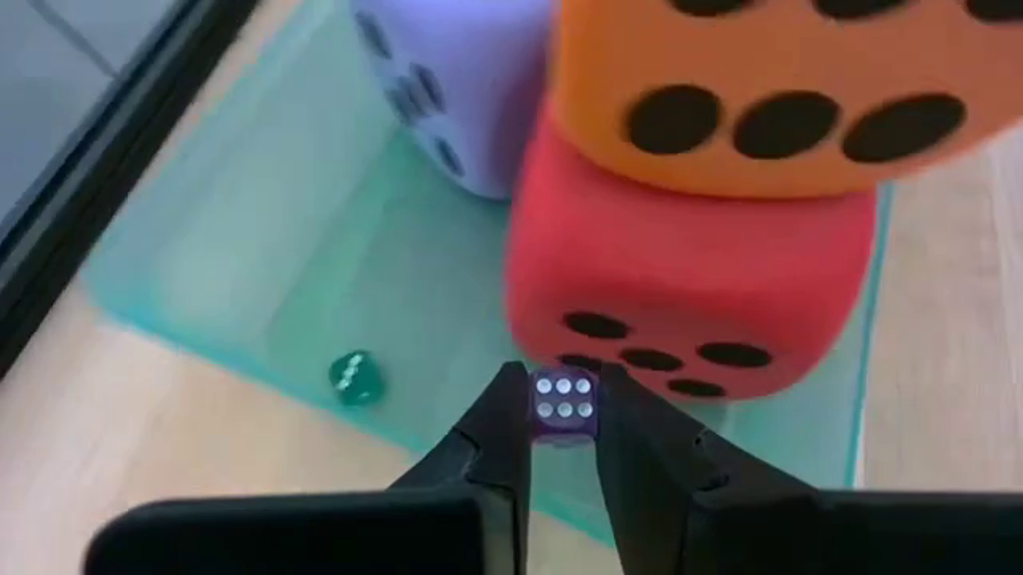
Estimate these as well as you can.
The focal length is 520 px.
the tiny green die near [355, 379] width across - 2 cm
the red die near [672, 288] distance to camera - 11 cm
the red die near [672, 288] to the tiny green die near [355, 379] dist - 12 cm
